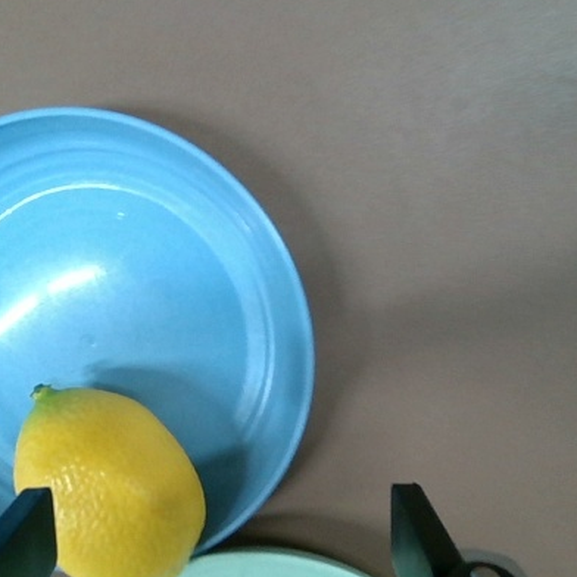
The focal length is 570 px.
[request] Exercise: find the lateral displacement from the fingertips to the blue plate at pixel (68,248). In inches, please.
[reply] Around 2.8 in left.
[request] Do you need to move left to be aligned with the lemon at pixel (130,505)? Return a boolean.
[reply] True
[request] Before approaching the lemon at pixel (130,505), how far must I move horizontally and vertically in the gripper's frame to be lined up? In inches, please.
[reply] Go 1.4 in left and 0.9 in down.
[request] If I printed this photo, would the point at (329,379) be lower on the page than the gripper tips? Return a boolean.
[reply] False.
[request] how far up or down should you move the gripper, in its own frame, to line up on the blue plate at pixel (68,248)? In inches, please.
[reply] It's 2.6 in up in the gripper's frame.
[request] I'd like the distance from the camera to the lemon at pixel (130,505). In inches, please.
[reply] About 8.0 in.
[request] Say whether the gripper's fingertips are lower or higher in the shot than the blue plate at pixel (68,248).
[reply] In the shot, the gripper's fingertips appear lower than the blue plate at pixel (68,248).
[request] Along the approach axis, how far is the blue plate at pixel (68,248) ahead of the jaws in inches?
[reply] Still 3.6 in.
